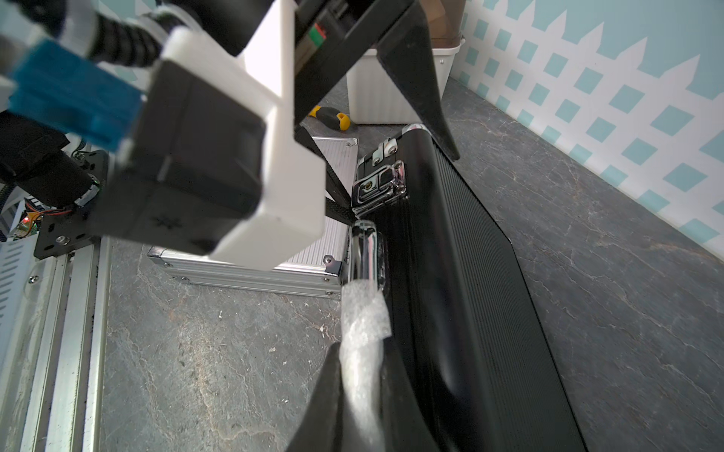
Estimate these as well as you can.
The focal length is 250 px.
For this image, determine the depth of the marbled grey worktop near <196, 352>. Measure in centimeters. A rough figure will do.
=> roughly 27 cm
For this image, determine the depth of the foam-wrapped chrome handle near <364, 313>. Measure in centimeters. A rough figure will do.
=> roughly 8 cm
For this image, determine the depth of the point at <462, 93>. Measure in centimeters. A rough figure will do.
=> roughly 56 cm
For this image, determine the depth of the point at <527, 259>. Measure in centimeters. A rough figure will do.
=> roughly 33 cm
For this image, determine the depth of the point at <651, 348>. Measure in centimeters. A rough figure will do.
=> roughly 27 cm
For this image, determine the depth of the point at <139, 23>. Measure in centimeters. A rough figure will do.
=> roughly 7 cm
